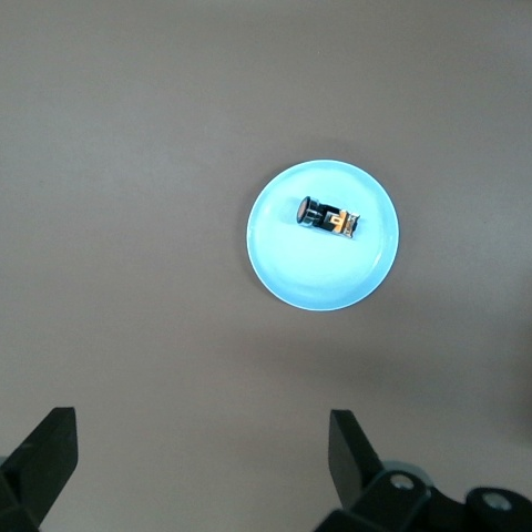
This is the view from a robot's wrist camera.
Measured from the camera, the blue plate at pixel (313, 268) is 0.547 m away.
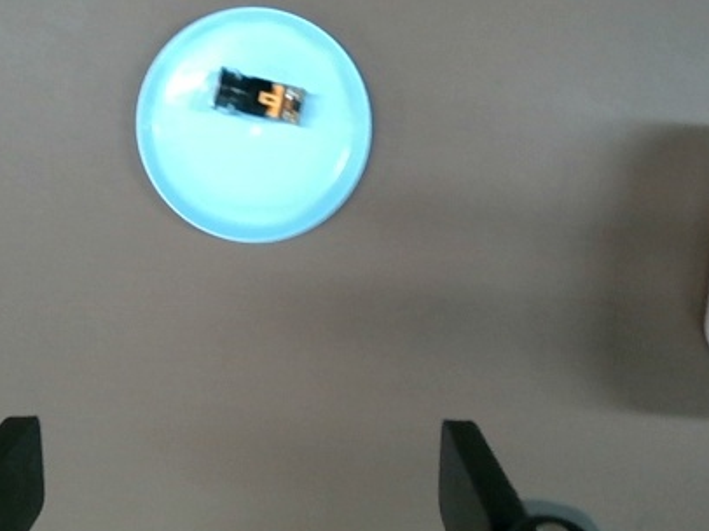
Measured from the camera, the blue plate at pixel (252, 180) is 0.558 m away.
